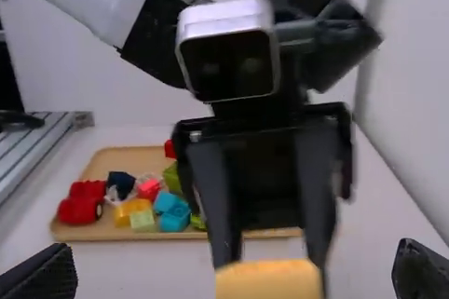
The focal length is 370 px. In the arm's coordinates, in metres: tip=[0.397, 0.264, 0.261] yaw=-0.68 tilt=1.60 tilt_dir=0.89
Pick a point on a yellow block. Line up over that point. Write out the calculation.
Yellow block: at (261, 293)
Going straight down, the gripper lands: below the image
Error right in the image ≈ 0.008 m
Error up in the image ≈ 0.011 m
Image right, in the arm's axes = (cos(yaw), sin(yaw)) = (cos(-0.68), sin(-0.68)) = (0.778, -0.629)
Image up, in the arm's axes = (-sin(yaw), cos(yaw)) = (0.629, 0.778)
Move = error right * image right + error up * image up = 0.008 * (0.778, -0.629) + 0.011 * (0.629, 0.778) = (0.013, 0.004) m
Target = tip + move = (0.397, 0.264) + (0.013, 0.004) = (0.410, 0.268) m
Distance to move = sqrt(0.013^2 + 0.004^2) = 0.014 m
Already lined up (within 0.02 m)? 0.014 < 0.02, so yes
